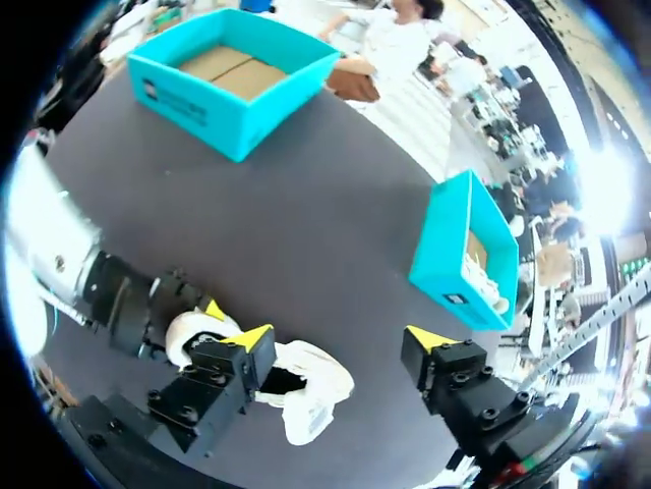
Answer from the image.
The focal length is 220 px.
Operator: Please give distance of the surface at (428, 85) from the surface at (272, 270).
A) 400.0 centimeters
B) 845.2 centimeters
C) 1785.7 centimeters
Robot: A) 400.0 centimeters
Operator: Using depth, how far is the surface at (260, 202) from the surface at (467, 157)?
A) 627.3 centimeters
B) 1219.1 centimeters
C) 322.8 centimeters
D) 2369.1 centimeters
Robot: C) 322.8 centimeters
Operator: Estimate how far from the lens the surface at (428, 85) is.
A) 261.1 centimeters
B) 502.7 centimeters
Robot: A) 261.1 centimeters
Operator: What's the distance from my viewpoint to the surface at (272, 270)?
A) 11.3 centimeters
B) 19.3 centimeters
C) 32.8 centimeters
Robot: C) 32.8 centimeters
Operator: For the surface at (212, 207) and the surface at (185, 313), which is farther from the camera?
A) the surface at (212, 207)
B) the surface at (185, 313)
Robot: A) the surface at (212, 207)
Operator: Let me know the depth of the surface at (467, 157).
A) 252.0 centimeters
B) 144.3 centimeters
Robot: A) 252.0 centimeters
